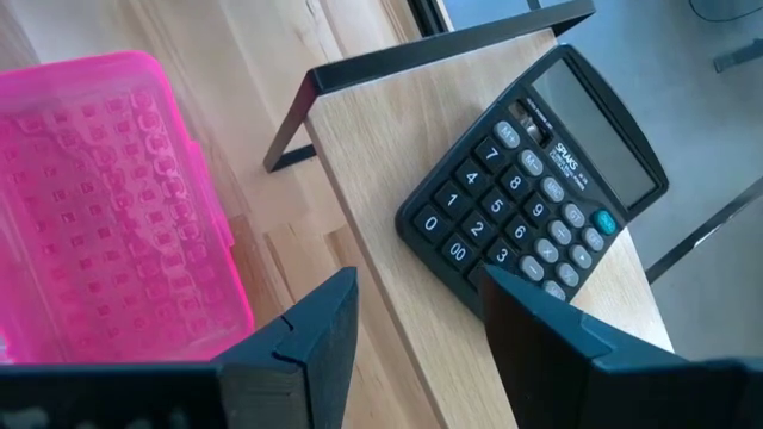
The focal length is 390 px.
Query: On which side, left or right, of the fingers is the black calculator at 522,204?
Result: right
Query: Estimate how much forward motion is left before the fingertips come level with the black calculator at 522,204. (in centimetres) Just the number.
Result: 11.1
